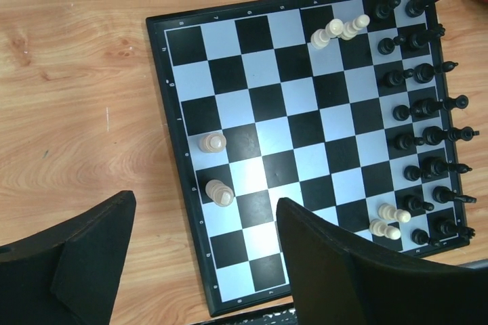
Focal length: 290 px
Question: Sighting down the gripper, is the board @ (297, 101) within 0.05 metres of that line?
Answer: nope

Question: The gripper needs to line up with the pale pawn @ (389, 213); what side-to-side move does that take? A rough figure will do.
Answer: right: 18 centimetres

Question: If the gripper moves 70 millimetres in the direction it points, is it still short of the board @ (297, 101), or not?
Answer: yep

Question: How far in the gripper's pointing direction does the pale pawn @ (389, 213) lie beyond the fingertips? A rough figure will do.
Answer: 7 centimetres

